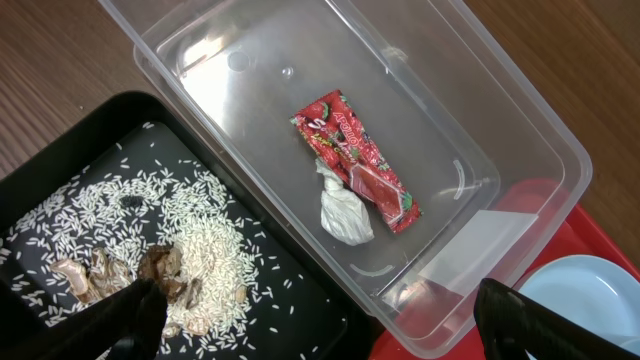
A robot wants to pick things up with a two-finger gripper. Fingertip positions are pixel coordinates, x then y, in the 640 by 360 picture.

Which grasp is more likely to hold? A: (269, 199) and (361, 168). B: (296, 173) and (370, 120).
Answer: B

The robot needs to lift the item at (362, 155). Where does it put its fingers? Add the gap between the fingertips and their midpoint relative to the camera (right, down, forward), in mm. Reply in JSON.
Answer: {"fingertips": [[308, 188], [399, 172]], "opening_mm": 86, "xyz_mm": [31, 0, 288]}

